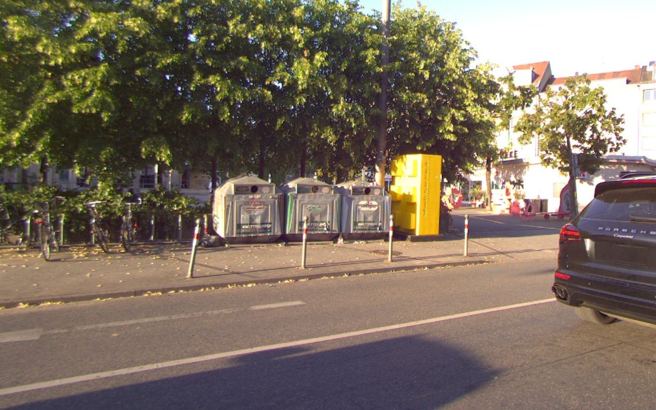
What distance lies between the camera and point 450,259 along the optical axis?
9.81 m

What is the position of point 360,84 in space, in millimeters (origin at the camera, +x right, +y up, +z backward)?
(937, 3295, -12721)

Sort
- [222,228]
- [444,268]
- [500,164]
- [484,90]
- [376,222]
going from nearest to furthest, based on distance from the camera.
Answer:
1. [444,268]
2. [222,228]
3. [376,222]
4. [484,90]
5. [500,164]

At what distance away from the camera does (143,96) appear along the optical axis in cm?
1141

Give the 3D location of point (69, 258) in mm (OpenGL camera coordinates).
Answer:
(-4752, -951, -8806)

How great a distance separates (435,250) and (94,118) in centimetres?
842

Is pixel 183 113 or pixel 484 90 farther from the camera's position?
pixel 484 90

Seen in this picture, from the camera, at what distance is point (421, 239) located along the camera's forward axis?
12.5 m

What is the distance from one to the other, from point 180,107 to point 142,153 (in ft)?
5.29

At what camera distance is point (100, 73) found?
9734 mm

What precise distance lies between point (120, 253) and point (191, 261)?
172 centimetres

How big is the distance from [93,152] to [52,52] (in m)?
2.13

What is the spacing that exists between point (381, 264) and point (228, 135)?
686cm

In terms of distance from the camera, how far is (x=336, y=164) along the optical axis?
14.1 meters

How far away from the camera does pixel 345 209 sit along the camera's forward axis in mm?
11999

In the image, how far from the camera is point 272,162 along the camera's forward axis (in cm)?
1278

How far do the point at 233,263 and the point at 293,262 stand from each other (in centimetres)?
111

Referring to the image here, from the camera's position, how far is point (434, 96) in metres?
14.4

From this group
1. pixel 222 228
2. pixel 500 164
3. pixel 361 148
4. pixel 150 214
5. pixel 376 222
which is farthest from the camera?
pixel 500 164

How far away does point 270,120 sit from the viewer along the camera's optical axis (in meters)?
13.0

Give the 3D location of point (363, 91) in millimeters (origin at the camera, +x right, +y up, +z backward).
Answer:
(989, 2999, -12275)

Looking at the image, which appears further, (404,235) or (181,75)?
(404,235)

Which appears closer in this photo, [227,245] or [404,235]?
[227,245]
